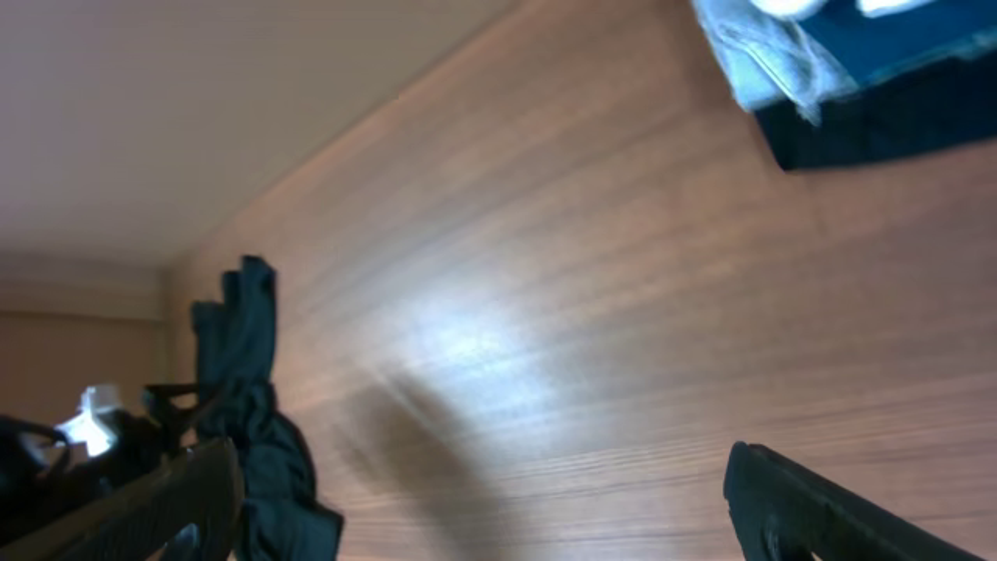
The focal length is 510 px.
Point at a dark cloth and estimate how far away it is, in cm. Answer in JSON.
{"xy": [923, 114], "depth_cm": 36.3}
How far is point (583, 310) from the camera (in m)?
0.511
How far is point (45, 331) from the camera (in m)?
0.879
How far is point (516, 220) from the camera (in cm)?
56.9
